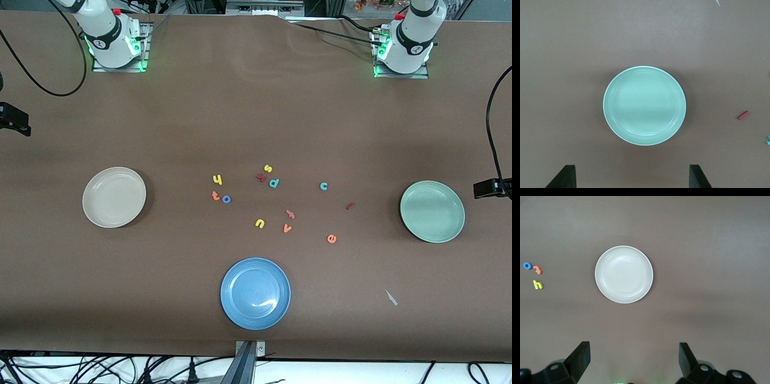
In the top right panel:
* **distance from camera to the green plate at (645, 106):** 0.478 m
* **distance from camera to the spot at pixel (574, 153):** 0.526 m
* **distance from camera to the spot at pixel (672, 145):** 0.504 m
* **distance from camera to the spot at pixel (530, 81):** 0.484 m
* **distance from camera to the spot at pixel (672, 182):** 0.530 m
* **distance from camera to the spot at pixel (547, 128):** 0.513 m
